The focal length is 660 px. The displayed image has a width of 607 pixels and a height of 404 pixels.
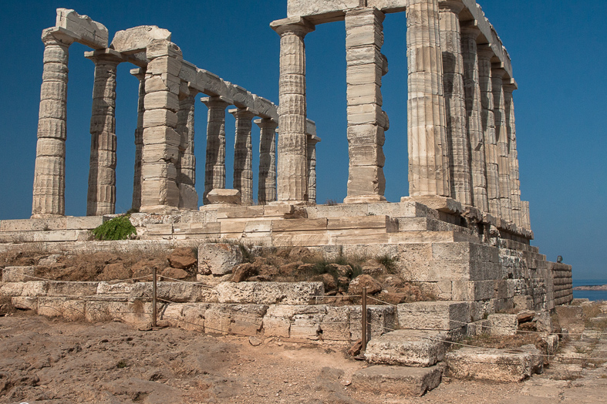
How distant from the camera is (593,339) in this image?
13332 mm

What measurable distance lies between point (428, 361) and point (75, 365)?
169 inches

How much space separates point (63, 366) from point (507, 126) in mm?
22507

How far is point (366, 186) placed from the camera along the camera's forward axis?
1773 cm

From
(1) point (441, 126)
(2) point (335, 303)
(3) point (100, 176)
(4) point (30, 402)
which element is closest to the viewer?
(4) point (30, 402)

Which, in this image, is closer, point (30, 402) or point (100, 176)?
point (30, 402)

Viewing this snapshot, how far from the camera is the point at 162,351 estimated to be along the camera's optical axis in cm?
863

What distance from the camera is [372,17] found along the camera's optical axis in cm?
1804

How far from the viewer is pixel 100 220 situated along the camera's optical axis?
1969 cm

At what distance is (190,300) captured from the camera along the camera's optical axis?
10.9 metres

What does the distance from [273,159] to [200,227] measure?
1410cm

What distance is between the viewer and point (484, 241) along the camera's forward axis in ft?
59.7

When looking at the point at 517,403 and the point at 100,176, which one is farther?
the point at 100,176

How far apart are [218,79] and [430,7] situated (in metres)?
11.2

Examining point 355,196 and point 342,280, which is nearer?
point 342,280

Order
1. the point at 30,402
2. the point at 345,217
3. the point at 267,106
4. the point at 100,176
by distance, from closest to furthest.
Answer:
1. the point at 30,402
2. the point at 345,217
3. the point at 100,176
4. the point at 267,106

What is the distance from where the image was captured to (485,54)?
76.9ft

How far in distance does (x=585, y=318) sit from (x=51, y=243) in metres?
15.1

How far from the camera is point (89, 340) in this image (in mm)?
8923

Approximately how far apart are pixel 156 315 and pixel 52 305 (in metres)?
2.27

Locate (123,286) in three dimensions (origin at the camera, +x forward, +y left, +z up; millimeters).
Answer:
(11217, 3029, -1415)

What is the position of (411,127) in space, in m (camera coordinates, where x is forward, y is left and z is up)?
(17.43, -2.90, 2.00)

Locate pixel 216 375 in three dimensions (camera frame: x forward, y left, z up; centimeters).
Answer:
(815, 106, -210)
